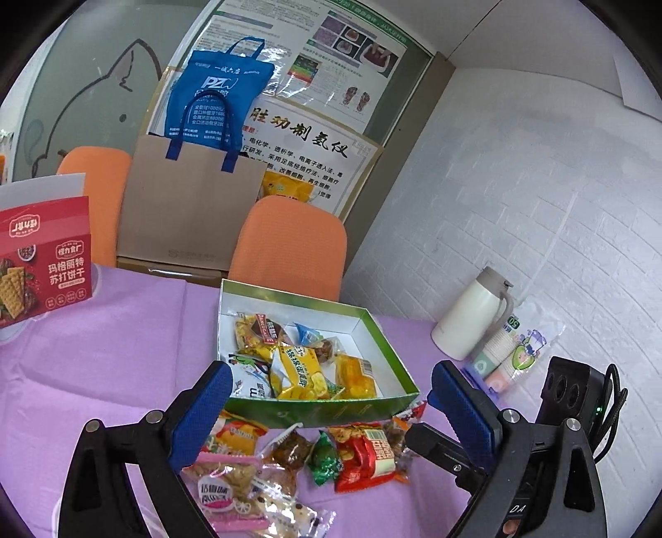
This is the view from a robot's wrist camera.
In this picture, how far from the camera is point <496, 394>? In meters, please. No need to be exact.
0.50
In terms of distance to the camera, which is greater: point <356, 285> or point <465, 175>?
point <356, 285>
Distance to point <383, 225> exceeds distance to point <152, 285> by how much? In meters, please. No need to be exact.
0.75
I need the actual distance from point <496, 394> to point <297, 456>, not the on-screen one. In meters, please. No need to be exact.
0.53
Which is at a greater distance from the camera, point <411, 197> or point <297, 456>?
point <411, 197>
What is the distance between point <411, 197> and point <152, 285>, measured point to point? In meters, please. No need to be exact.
0.97
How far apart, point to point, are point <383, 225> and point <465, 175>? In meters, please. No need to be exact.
0.45
